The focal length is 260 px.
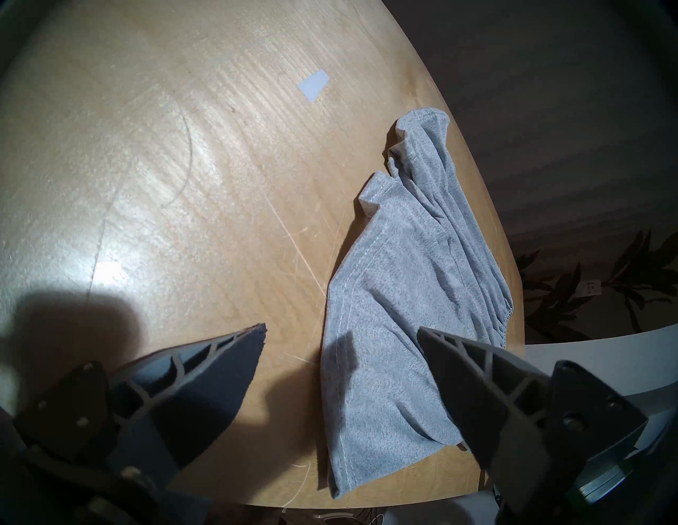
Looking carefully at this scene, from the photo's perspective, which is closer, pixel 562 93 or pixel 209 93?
pixel 209 93

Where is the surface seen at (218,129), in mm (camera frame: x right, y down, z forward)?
(-56, -63, 115)

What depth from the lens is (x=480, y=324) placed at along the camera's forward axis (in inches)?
11.92

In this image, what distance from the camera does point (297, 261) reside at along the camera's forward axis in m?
0.137

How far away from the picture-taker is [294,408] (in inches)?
4.72

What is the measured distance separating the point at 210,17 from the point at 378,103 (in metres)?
0.171

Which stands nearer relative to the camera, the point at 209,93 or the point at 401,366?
the point at 209,93

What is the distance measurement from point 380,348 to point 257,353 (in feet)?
0.305

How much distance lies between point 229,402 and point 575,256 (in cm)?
177.6

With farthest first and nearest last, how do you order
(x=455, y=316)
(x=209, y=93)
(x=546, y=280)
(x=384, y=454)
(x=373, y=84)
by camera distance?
(x=546, y=280) → (x=455, y=316) → (x=373, y=84) → (x=384, y=454) → (x=209, y=93)

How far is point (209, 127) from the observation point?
0.112 m

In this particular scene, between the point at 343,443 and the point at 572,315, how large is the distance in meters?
1.491

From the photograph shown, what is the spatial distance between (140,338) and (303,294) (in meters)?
0.076

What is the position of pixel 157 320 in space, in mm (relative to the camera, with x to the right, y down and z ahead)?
(-64, 21, 86)

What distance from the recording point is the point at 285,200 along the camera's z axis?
0.139 meters

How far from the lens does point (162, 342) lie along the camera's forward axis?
85 mm

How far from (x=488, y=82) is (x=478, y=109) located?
0.110 metres

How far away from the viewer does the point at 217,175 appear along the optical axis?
112mm

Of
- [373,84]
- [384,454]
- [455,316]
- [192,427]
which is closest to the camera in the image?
[192,427]

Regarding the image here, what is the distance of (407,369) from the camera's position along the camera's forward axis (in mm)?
187

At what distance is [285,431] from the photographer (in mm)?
114

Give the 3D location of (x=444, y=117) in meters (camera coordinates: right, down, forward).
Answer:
(0.144, -0.190, 0.320)

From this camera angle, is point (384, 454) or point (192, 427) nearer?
point (192, 427)
